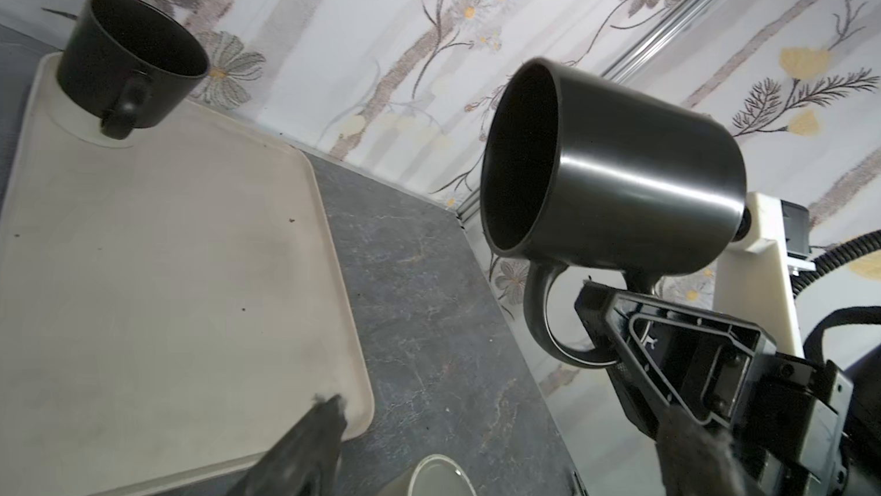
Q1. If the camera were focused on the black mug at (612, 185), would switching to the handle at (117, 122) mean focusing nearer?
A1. no

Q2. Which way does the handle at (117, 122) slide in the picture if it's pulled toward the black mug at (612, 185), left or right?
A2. right

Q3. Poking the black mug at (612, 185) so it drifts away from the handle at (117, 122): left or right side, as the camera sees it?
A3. left

